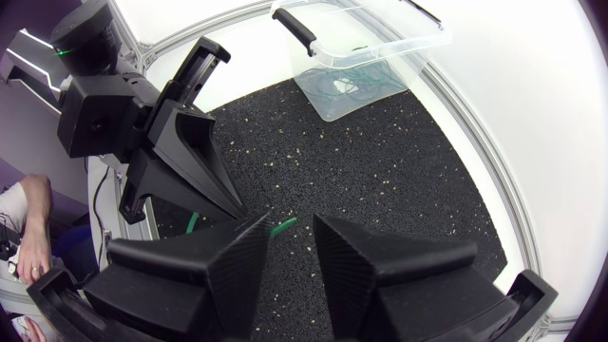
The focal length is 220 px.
**Question:** What is the distance between the camera and pixel (264, 43)?
Options: 101.2 cm | 51.4 cm
**Answer:** 51.4 cm

**Question:** Can you see whether pixel (354, 152) or the bin located at (399, 43) is farther from the camera?
Options: pixel (354, 152) | the bin located at (399, 43)
**Answer:** pixel (354, 152)

**Question:** Is pixel (133, 128) nearer the camera than pixel (300, 158), or is it the reverse?
Options: pixel (300, 158) | pixel (133, 128)
**Answer:** pixel (133, 128)

**Question:** Judging from the image, how far is pixel (264, 43) from the bin located at (399, 43)?
Options: 59.9 cm | 25.3 cm | 92.0 cm | 38.9 cm
**Answer:** 38.9 cm

